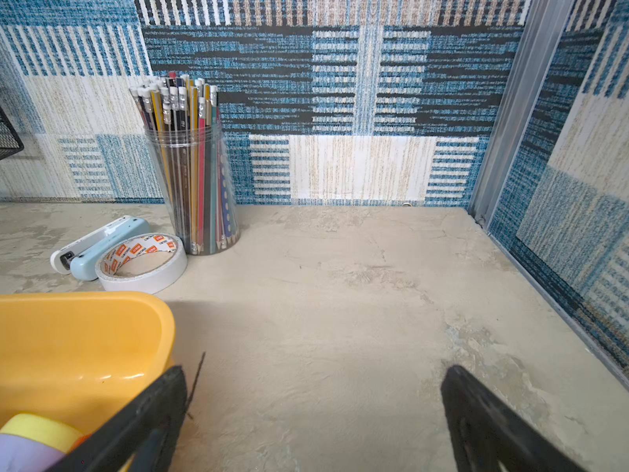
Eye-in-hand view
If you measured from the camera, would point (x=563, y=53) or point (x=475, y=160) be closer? Point (x=563, y=53).
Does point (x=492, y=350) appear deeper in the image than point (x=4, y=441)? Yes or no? Yes.
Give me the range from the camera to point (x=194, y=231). 33.9 centimetres.
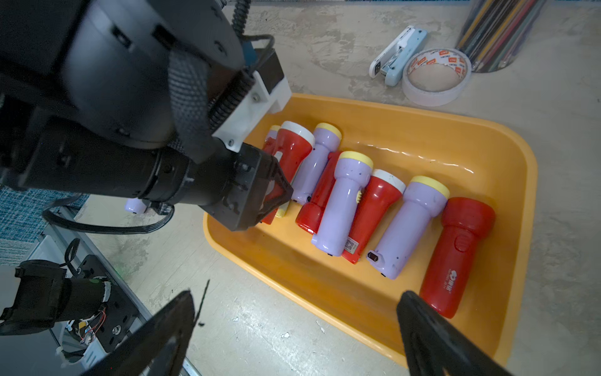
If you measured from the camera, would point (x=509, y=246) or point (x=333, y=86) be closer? Point (x=509, y=246).
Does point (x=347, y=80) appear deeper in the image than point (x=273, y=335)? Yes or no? Yes.
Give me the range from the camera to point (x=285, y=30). 52.4 centimetres.
